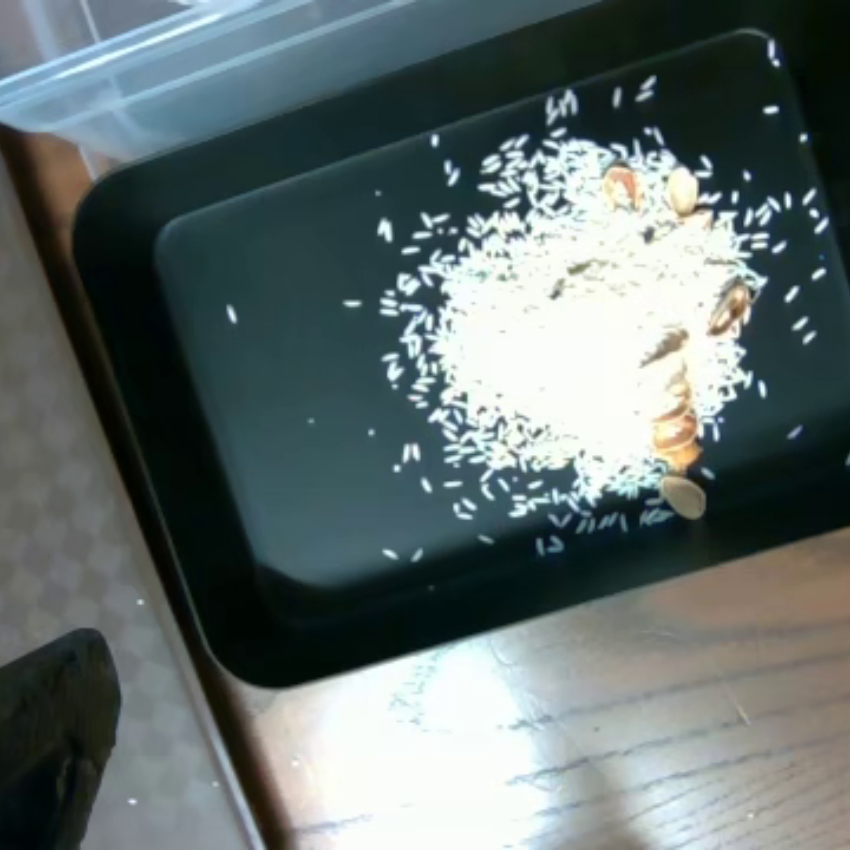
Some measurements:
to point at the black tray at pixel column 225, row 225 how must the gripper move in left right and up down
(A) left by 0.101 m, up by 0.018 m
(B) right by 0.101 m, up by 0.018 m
(A)
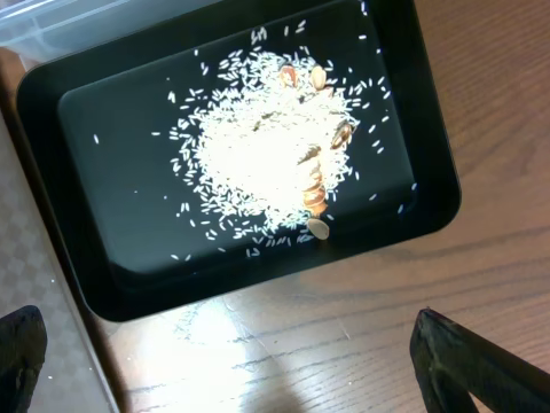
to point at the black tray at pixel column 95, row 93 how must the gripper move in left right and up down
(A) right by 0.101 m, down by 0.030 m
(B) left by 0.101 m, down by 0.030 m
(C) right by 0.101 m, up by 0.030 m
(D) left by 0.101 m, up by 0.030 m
(D)
